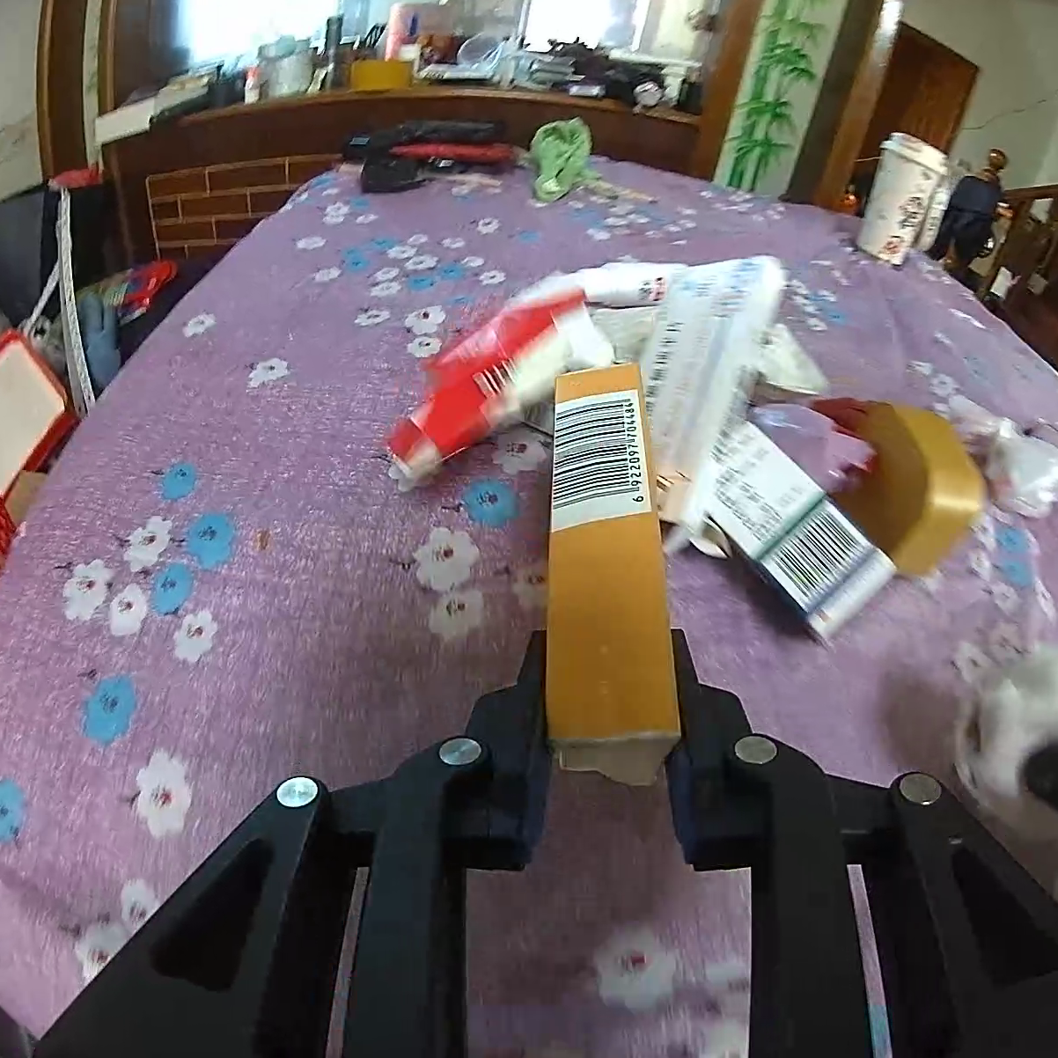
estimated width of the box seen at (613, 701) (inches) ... 0.9
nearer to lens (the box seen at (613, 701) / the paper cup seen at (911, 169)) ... box
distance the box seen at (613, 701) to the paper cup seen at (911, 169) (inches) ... 28.5
